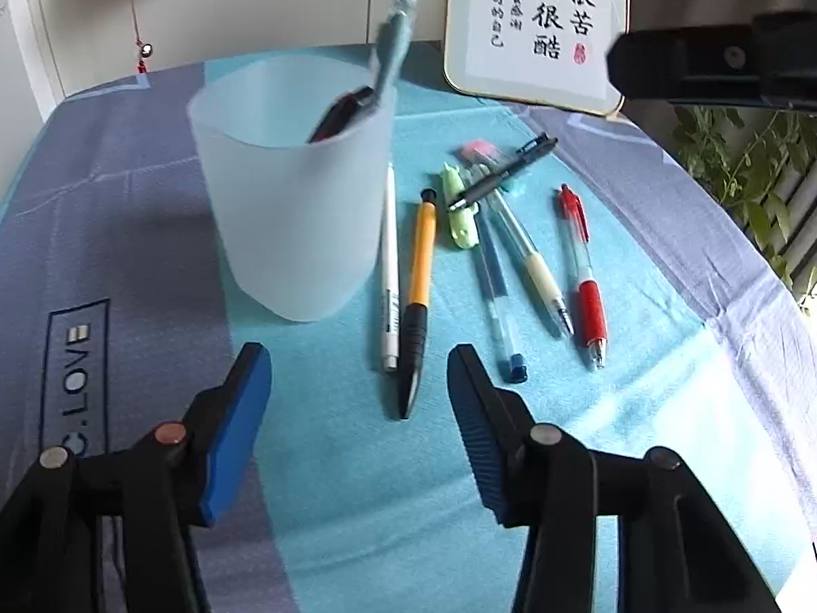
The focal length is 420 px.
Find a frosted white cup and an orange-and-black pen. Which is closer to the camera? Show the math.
Frosted white cup: at (297, 210), depth ≈ 13.9 cm
Orange-and-black pen: at (415, 318), depth ≈ 18.2 cm
Depths: 13.9 < 18.2
Closer to the camera: frosted white cup
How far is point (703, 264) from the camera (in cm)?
22.5
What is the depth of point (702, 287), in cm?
21.0
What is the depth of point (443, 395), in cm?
16.4
